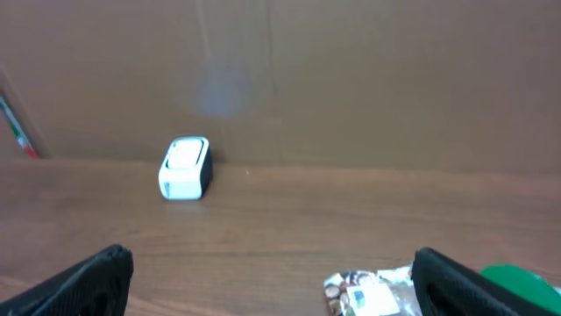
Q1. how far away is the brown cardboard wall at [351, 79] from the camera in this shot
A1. 0.570m

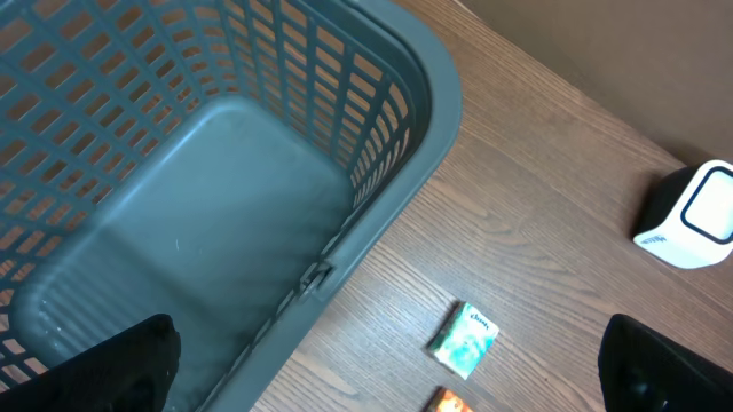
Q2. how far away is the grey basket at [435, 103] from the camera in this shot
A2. 0.204m

